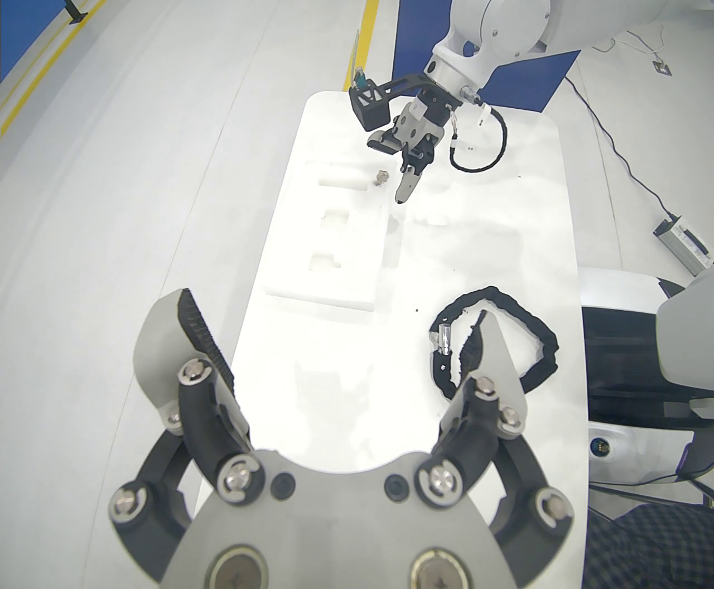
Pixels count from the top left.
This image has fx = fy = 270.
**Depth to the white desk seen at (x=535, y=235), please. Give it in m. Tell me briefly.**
I'd say 0.506 m.

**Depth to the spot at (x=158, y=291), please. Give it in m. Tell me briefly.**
I'd say 1.178 m.

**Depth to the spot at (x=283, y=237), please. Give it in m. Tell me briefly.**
I'd say 0.491 m.

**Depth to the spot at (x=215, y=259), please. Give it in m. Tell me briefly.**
I'd say 1.208 m.

